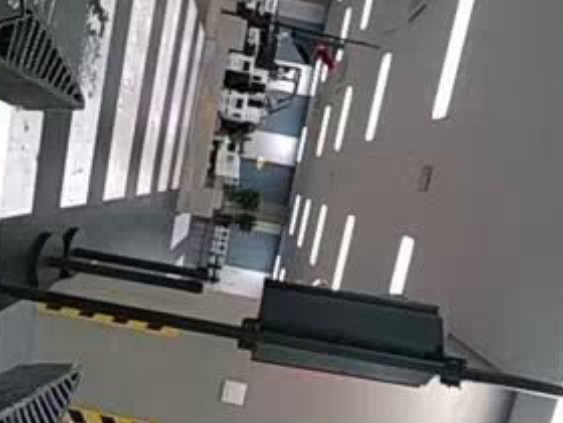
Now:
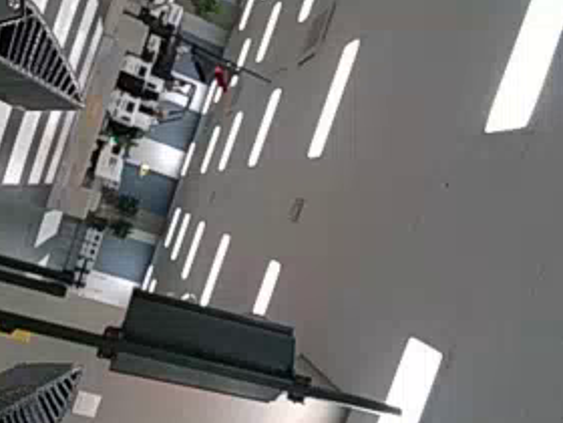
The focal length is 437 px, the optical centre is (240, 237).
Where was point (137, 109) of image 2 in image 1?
[246, 104]
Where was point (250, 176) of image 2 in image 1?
[369, 151]
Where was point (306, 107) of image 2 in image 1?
[423, 66]
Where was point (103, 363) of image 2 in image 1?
[245, 354]
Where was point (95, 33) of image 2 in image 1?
[198, 39]
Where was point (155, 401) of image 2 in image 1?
[299, 388]
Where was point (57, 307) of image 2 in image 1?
[196, 303]
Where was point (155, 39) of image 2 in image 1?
[255, 31]
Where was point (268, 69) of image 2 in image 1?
[374, 34]
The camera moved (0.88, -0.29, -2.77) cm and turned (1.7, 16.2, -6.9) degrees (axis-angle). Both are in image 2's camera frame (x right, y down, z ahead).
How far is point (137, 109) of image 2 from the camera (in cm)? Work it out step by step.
Same point in image 1: (246, 104)
Lens distortion: small
With the camera's turn undone = (246, 104) rotated by (-1.7, -16.2, 6.9) degrees = (136, 108)
Parallax in x = 136 - 137 = -1 px, too small to triangulate
Depth: about 821.5 cm
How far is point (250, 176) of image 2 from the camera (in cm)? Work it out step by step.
Same point in image 1: (369, 151)
Lens distortion: small
With the camera's turn undone = (369, 151) rotated by (-1.7, -16.2, 6.9) degrees = (250, 176)
Parallax in x = 250 - 250 = 0 px, too small to triangulate
Depth: about 640.0 cm
